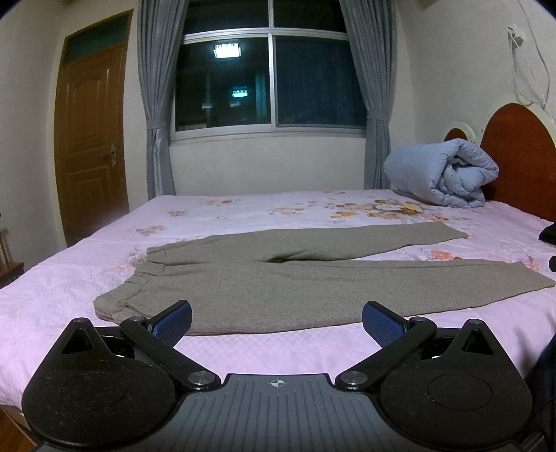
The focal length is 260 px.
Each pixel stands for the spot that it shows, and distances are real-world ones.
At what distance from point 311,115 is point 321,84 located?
298mm

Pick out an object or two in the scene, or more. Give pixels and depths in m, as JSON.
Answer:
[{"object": "pink floral bed sheet", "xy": [70, 278], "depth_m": 0.429}, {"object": "wooden door", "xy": [90, 139], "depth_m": 1.659}]

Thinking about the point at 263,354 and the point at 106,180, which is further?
the point at 106,180

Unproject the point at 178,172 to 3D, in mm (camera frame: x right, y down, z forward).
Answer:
(-779, -534, 1864)

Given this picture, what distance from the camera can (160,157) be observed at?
1680 millimetres

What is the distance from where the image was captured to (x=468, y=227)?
0.734 metres

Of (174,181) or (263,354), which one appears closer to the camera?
(263,354)

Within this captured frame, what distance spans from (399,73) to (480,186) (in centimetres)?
139.1

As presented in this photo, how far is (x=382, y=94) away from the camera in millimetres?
1739

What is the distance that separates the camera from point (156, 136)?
5.345 feet

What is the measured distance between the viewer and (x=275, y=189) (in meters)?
1.970

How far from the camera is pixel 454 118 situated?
1.372 m

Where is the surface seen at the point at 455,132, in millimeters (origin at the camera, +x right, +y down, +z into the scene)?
(1191, -734, 1339)

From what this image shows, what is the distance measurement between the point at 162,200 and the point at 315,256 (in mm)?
1109

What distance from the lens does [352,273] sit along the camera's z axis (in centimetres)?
45.1

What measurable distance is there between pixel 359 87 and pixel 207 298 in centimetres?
219.1

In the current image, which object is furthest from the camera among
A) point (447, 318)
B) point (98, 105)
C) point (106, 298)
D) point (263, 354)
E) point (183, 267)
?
point (98, 105)

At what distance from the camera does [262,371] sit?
9.33 inches
